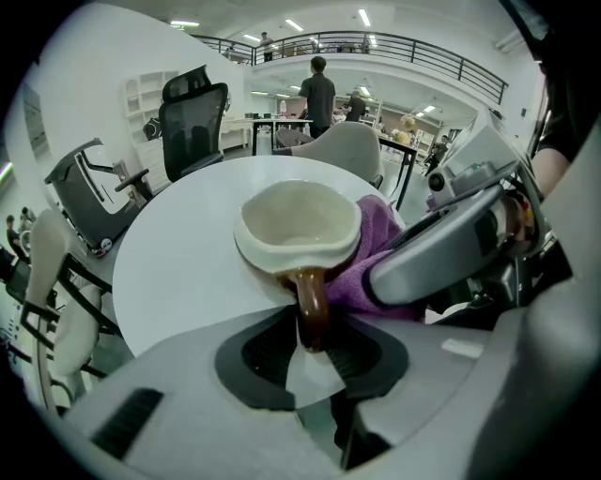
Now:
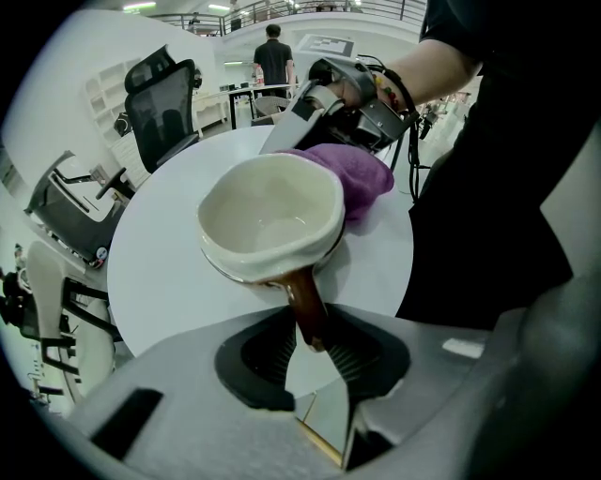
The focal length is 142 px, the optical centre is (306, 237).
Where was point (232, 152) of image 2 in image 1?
[252, 176]
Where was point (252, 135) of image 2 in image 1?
[271, 163]
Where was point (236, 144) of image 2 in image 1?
[254, 170]
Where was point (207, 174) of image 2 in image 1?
[227, 192]
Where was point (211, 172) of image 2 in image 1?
[231, 191]
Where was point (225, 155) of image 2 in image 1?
[246, 177]
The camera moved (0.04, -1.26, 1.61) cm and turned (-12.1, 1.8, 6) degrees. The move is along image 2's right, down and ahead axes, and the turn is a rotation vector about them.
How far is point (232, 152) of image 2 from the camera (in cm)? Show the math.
In image 1: (252, 176)
Lens distortion: too large to triangulate
Depth ≈ 24.9 cm
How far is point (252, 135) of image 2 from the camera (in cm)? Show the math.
In image 1: (271, 163)
Lens distortion: too large to triangulate
Depth ≈ 28.9 cm
